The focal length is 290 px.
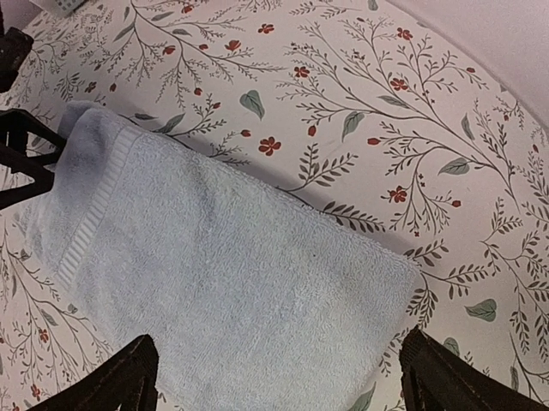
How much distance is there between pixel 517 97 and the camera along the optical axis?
0.724 feet

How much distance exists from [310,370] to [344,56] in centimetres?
26.7

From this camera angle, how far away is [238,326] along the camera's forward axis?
195mm

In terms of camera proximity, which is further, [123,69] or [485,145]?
[123,69]

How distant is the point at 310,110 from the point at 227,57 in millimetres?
104

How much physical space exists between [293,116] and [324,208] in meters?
0.082

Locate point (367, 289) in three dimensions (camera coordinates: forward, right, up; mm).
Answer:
(193, 64, -61)

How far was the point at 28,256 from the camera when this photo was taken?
9.00 inches

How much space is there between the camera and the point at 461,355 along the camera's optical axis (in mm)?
170

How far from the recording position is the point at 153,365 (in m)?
0.089

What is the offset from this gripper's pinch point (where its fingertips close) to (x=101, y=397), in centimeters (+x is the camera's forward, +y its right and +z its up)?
(-3.7, -4.8, 0.0)

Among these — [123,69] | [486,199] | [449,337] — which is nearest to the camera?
[449,337]

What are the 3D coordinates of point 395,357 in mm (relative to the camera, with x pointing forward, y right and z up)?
(178, 86, -110)

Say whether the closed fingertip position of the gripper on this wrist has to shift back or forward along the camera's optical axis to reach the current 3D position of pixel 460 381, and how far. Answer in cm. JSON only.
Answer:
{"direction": "back", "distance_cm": 3.8}

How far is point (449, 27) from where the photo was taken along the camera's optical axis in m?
0.246

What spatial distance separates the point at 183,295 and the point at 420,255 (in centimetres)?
17.9

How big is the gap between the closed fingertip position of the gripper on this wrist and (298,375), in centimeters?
11.2

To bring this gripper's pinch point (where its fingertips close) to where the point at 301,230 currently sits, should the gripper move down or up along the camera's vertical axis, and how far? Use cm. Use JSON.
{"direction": "up", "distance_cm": 3.3}

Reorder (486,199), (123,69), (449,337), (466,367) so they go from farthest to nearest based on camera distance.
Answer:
(123,69), (486,199), (449,337), (466,367)

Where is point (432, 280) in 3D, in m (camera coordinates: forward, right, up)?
(0.189, 0.115, -0.056)

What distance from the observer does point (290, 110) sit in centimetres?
23.7

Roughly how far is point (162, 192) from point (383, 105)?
7.77 inches

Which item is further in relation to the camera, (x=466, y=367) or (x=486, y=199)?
(x=486, y=199)

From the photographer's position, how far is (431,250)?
19.5 cm

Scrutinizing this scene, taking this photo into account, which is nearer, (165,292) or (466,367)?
(466,367)

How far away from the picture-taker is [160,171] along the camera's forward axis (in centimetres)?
22.2
